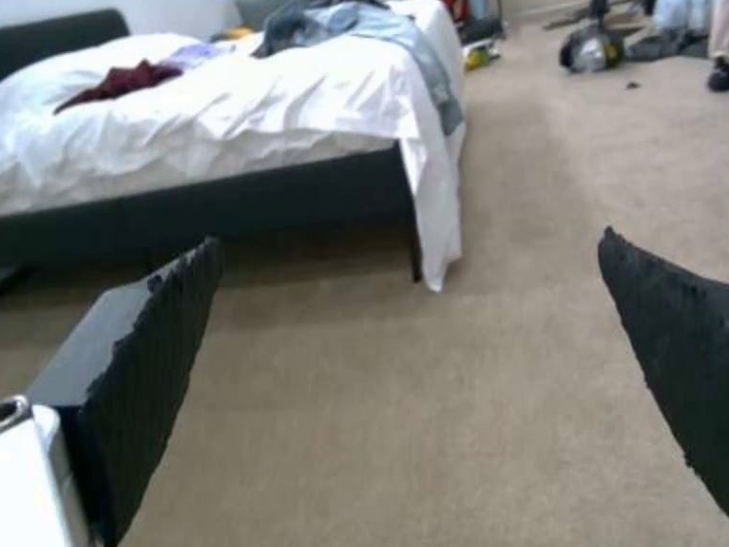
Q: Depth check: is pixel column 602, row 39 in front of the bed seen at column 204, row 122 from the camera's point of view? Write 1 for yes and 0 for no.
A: 0
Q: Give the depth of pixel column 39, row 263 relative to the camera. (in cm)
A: Around 182.7 cm
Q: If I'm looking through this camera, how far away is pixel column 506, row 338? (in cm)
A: Around 117.9 cm
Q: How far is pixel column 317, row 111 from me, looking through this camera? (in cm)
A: Around 133.9 cm
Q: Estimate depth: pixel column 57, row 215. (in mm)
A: Around 1687 mm
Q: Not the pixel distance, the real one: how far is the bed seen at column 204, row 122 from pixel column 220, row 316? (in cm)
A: Around 48.4 cm
